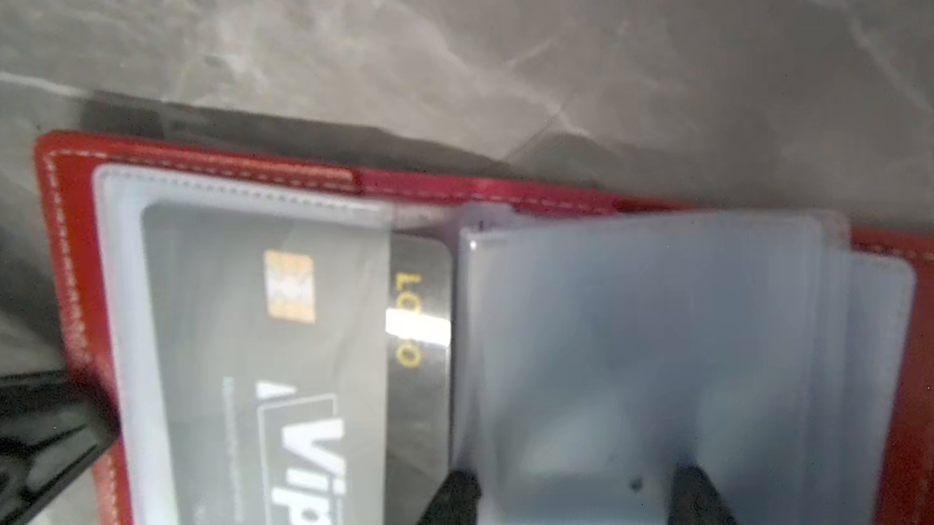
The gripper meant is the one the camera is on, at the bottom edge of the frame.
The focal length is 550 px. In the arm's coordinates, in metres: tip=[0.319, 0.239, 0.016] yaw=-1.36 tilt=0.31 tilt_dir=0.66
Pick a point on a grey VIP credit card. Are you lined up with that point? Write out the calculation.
Grey VIP credit card: at (260, 356)
Where the gripper would land: (553, 504)
Offset right in the image ≈ -0.056 m
Offset up in the image ≈ 0.021 m
Image right, in the arm's axes = (cos(yaw), sin(yaw)) = (cos(-1.36), sin(-1.36)) = (0.209, -0.978)
Image up, in the arm's axes = (-sin(yaw), cos(yaw)) = (0.978, 0.209)
Move = offset right × image right + offset up × image up = -0.056 × (0.209, -0.978) + 0.021 × (0.978, 0.209) = (0.009, 0.059) m
New position = tip + move = (0.319, 0.239) + (0.009, 0.059) = (0.328, 0.298) m
Distance to move = √(0.009² + 0.059²) = 0.060 m
Lined up (within 0.02 m)? 0.060 ≥ 0.02, so no
